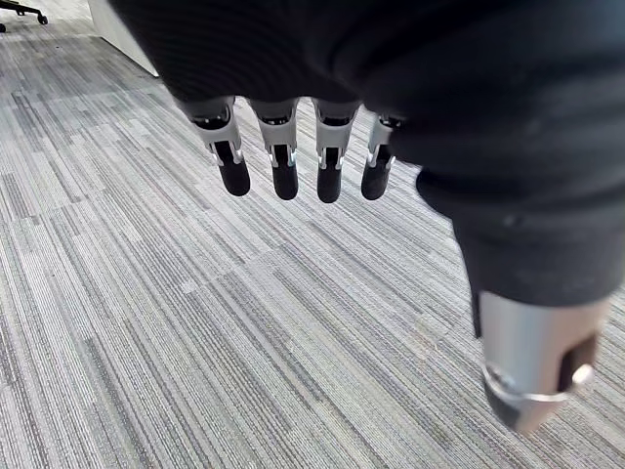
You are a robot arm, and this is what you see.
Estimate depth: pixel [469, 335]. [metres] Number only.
0.724
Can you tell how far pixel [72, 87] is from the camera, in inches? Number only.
52.8
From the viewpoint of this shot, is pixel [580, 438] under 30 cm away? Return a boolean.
false
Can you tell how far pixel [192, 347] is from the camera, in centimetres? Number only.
60.6
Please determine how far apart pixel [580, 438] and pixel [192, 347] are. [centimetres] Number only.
80.6
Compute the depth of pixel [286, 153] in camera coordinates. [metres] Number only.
0.140
